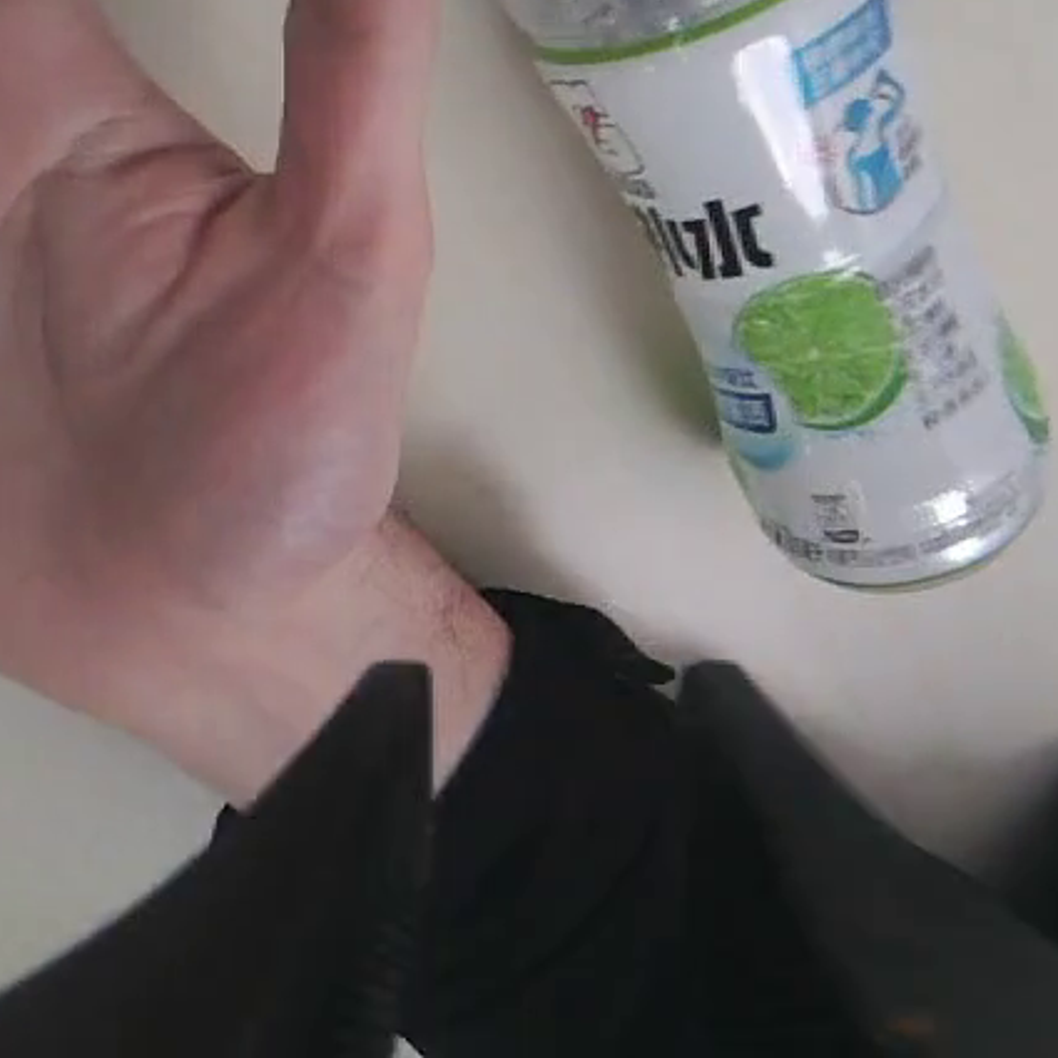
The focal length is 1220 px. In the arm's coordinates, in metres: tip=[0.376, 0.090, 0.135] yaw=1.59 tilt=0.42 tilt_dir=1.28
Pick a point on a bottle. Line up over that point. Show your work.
Bottle: at (708, 6)
Going straight down, the gripper lands at: (381, 452)
Error right in the image ≈ 0.065 m
Error up in the image ≈ 0.053 m
Image right, in the arm's axes = (cos(yaw), sin(yaw)) = (cos(1.59), sin(1.59)) = (-0.019, 1.000)
Image up, in the arm's axes = (-sin(yaw), cos(yaw)) = (-1.000, -0.019)
Move = error right * image right + error up * image up = 0.065 * (-0.019, 1.000) + 0.053 * (-1.000, -0.019) = (-0.054, 0.064) m
Goal = tip + move = (0.376, 0.090) + (-0.054, 0.064) = (0.322, 0.154) m
Distance to move = sqrt((-0.054)^2 + 0.064^2) = 0.084 m
Already lined up (within 0.02 m)? 0.084 >= 0.02, so no
